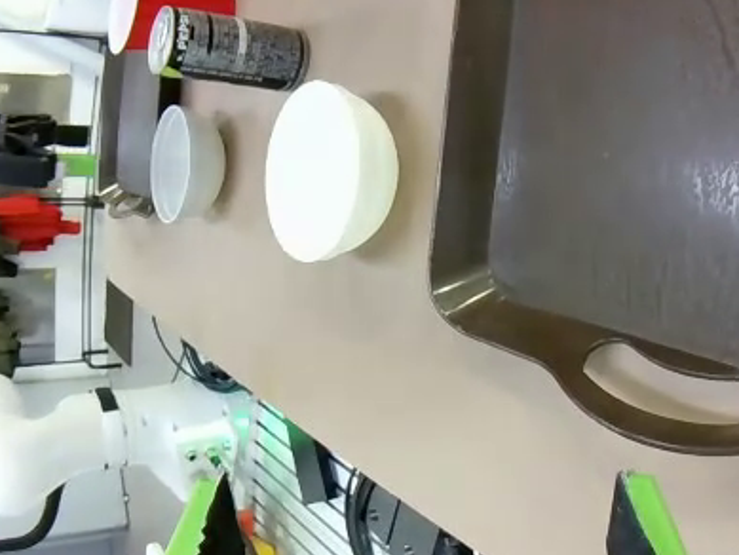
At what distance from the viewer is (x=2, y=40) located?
3.451 meters

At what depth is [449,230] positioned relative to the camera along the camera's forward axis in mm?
359

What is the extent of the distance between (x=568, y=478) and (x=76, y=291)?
391.8cm

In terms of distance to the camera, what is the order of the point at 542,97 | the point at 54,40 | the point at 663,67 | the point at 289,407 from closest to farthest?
the point at 663,67
the point at 542,97
the point at 289,407
the point at 54,40

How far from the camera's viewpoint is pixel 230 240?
64.8 cm

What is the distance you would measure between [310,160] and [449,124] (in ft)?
0.370

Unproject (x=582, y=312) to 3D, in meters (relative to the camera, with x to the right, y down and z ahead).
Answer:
(0.100, 0.016, 0.313)

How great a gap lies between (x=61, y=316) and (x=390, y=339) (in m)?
3.787

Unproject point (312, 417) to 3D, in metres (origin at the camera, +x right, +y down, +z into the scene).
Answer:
(-0.045, 0.108, 0.527)

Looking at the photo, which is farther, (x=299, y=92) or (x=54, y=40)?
(x=54, y=40)

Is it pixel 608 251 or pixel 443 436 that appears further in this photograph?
pixel 443 436

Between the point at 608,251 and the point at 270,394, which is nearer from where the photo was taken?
the point at 608,251

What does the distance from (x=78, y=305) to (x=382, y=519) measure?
3576 mm

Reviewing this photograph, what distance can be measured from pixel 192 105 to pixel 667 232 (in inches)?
23.19

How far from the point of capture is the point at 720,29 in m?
0.245

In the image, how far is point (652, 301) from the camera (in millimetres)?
281

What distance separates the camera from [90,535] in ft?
12.151

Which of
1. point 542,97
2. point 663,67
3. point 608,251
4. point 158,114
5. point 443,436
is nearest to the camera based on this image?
point 663,67

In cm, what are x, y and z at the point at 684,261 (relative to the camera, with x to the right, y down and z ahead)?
(13.1, -0.7, 26.7)

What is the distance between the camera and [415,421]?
1.386 ft

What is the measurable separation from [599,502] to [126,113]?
2.847 feet

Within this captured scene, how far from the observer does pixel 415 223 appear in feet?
1.383

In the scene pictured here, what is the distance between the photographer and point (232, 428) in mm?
959
